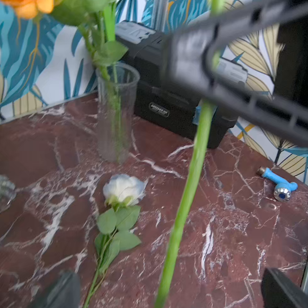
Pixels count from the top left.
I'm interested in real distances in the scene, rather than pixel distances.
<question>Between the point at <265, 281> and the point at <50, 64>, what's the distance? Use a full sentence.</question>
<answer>Taking depth into account, the point at <265, 281> and the point at <50, 64> are 65.7 cm apart.</answer>
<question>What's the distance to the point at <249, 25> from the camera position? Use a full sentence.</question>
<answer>Measured from the camera, the point at <249, 25> is 6.6 cm away.</answer>
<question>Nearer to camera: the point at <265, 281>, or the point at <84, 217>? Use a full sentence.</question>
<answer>For the point at <265, 281> versus the point at <84, 217>, closer to the camera is the point at <265, 281>.</answer>
